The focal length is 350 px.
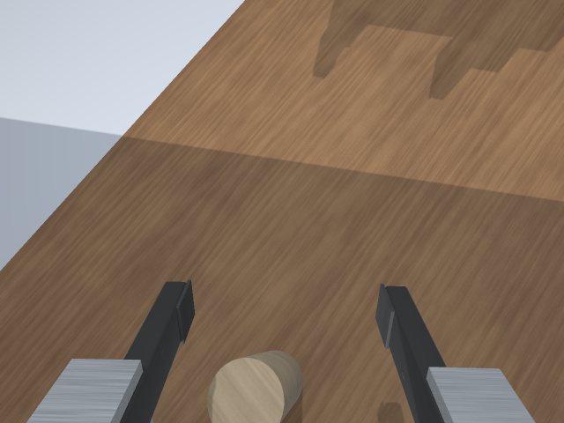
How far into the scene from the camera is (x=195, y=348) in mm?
236

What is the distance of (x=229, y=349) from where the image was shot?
23.2cm

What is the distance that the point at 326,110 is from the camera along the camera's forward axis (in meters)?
0.277

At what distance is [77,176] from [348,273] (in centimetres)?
23.7

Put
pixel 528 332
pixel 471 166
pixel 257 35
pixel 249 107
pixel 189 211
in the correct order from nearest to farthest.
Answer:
pixel 528 332 → pixel 471 166 → pixel 189 211 → pixel 249 107 → pixel 257 35

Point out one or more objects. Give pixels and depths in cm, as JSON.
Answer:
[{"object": "cylinder", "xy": [255, 389], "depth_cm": 15.7}]

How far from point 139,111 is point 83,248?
12.5 centimetres

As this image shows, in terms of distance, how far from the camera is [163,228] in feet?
0.881

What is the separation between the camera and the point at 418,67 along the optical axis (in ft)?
0.903

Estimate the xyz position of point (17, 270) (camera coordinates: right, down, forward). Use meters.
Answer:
(-0.209, 0.046, 0.279)

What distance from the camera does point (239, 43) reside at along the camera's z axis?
314 mm

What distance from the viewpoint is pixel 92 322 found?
254 millimetres

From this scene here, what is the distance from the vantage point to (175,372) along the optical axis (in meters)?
0.233

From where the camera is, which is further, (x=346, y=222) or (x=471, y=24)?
(x=471, y=24)

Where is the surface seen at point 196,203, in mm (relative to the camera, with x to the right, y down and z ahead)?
(-65, -6, 270)

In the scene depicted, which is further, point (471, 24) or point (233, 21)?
point (233, 21)

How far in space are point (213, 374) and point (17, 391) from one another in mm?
144

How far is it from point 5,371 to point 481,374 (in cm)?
30.6
